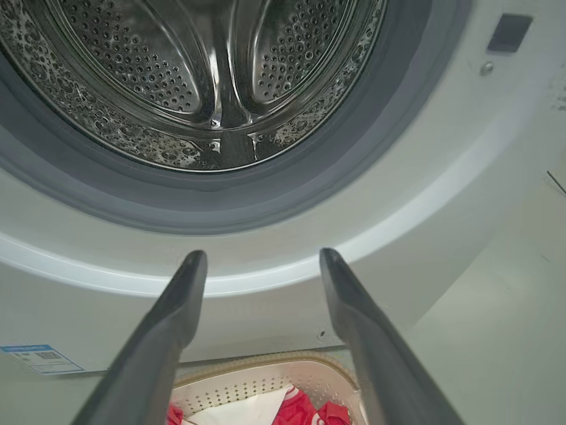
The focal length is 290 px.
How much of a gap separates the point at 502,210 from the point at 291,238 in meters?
0.188

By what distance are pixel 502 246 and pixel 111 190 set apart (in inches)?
30.82

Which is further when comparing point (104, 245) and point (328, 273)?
point (104, 245)

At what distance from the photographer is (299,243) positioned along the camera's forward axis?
27.8 centimetres

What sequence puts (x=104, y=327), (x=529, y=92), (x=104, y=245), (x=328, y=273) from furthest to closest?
1. (x=104, y=327)
2. (x=104, y=245)
3. (x=529, y=92)
4. (x=328, y=273)

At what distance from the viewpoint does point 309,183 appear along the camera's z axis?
227 millimetres

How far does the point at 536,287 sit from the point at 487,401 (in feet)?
0.971

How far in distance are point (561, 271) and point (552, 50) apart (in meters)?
0.675

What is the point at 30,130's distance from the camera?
18.0cm

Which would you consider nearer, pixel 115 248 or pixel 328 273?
pixel 328 273

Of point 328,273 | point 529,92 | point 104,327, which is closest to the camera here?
point 328,273

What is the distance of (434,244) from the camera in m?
0.286

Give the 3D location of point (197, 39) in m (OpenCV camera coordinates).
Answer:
(-0.127, -0.255, 0.410)

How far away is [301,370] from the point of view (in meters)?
0.324

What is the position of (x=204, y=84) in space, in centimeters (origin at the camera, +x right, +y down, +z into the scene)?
(-12.8, -20.7, 45.5)

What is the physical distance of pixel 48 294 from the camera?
9.25 inches

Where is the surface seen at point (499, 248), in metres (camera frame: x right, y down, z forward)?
(0.478, 0.081, 0.669)

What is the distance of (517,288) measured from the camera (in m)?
0.595

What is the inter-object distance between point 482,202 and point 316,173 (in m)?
0.146

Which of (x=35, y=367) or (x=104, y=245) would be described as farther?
(x=35, y=367)

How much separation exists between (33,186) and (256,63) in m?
0.371

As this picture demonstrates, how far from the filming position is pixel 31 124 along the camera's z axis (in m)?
0.186

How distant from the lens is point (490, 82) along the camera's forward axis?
19.2 centimetres
